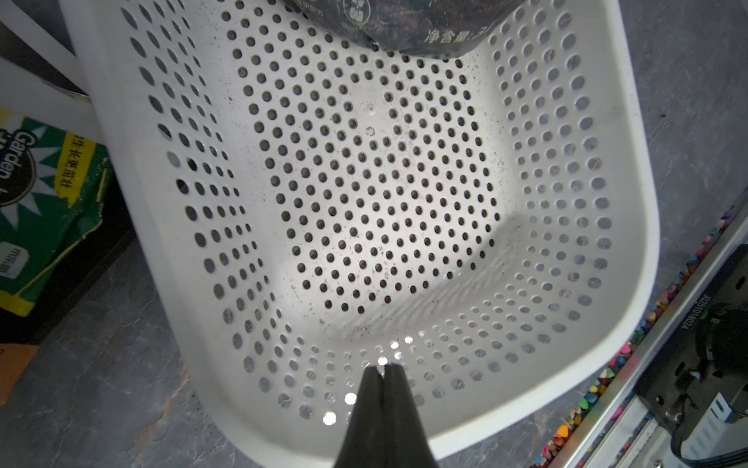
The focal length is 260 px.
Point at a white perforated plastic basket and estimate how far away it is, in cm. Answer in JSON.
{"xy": [378, 207], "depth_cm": 20.1}
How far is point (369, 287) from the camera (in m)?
0.197
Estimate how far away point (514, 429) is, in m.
0.230
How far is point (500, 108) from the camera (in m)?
0.208
